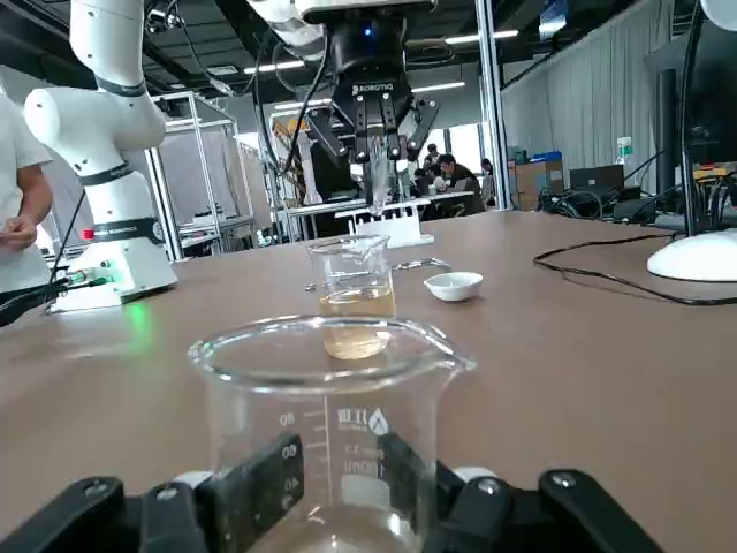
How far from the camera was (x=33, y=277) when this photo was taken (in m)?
1.243

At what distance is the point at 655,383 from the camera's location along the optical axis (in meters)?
0.278

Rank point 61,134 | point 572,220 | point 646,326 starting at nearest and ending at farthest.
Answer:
point 646,326 < point 61,134 < point 572,220

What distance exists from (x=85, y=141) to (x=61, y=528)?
2.828ft

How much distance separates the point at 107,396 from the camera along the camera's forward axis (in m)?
0.389

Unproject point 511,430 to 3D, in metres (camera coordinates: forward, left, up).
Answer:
(0.252, -0.080, -0.086)

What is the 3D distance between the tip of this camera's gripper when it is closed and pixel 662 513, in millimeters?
135

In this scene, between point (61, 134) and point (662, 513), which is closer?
point (662, 513)

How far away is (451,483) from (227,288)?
0.790 meters

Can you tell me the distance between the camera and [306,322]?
0.204m

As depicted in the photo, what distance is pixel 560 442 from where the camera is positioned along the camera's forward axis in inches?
9.19

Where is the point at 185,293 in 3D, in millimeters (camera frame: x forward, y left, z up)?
(853, 353, -28)

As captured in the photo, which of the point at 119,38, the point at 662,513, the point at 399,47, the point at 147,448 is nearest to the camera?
the point at 662,513

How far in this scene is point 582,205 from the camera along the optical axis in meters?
1.156

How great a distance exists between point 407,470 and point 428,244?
92.2 centimetres

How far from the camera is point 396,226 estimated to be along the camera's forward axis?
3.458 feet

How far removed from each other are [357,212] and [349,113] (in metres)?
0.608

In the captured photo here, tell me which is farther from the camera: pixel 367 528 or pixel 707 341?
pixel 707 341

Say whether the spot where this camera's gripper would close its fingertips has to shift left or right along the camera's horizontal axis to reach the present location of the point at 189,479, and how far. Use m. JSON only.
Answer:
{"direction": "left", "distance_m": 0.037}

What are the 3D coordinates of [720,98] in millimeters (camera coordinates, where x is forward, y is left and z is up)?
(985, -778, 400)

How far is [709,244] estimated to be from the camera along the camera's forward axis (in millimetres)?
483

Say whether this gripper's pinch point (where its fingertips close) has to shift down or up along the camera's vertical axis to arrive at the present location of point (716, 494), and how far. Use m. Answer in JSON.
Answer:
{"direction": "down", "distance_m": 0.035}

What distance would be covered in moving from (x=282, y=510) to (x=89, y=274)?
0.877m

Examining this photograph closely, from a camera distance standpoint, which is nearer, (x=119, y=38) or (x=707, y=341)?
(x=707, y=341)

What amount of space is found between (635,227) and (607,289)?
0.445 metres

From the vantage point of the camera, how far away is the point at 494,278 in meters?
0.613

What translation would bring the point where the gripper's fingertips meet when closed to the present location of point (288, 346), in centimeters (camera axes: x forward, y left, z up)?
(3.0, 2.5, 2.6)
